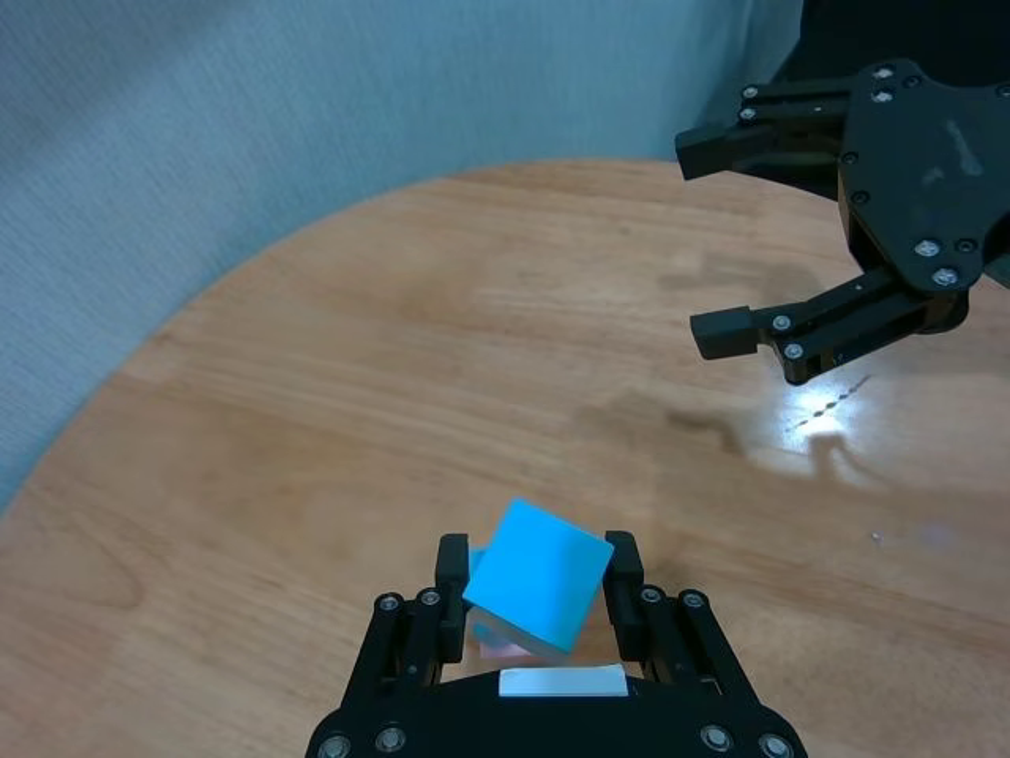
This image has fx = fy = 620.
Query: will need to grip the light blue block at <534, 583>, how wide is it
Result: 1.1 in.
